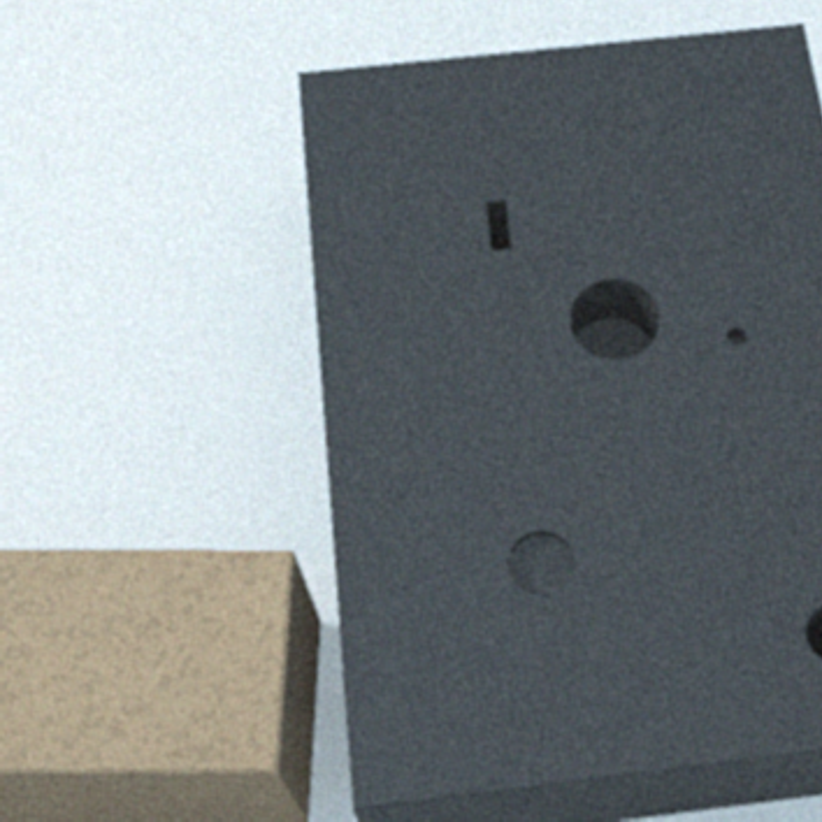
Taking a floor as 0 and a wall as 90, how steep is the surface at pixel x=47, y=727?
0°
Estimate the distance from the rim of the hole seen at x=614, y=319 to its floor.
2 cm
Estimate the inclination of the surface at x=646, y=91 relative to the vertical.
90°
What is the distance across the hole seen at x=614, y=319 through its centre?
2 cm
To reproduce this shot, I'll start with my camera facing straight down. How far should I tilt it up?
24°
